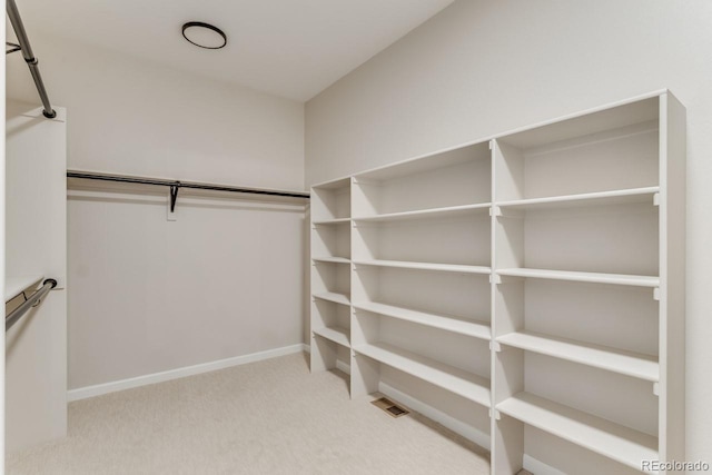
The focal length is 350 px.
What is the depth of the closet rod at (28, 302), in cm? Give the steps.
Opposite edges: (5, 326), (55, 279)
Physical size ~ 31.2 cm
Apparent size = sqrt((55 - 5)**2 + (326 - 279)**2) = 69 px
Depth = focal length * physical size / apparent size = 350 * 31.2 / 69 = 158.3 cm
